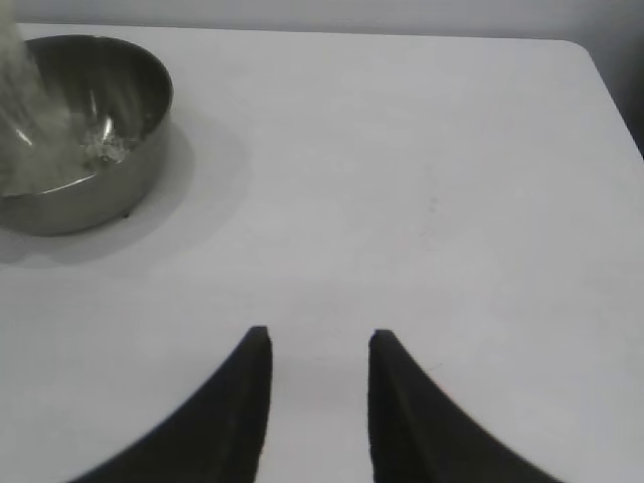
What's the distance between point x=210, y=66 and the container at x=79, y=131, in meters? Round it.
Measured point to point, point x=210, y=66 and the container at x=79, y=131 are 0.17 m apart.
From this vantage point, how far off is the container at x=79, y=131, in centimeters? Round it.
The container at x=79, y=131 is at a depth of 49 cm.
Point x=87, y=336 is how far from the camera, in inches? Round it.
The distance between the lens and point x=87, y=336 is 14 in.
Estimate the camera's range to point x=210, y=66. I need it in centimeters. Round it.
Relative to the camera, point x=210, y=66 sits at a depth of 59 cm.
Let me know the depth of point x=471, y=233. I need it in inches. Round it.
Looking through the camera, point x=471, y=233 is about 17 in away.
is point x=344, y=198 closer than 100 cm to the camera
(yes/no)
Yes.
